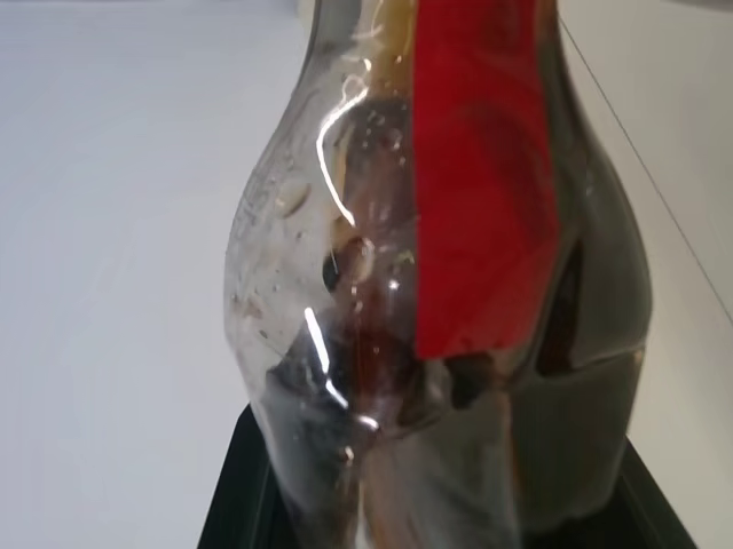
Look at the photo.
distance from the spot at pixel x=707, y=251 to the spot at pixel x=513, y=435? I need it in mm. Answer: approx. 270 mm
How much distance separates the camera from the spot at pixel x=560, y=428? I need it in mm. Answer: approx. 65 mm
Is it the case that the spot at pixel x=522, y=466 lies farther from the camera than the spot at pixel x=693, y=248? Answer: no
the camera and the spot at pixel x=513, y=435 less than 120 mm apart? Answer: yes
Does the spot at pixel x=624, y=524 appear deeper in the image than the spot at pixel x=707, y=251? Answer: no
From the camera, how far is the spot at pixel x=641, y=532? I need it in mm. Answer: approx. 70 mm
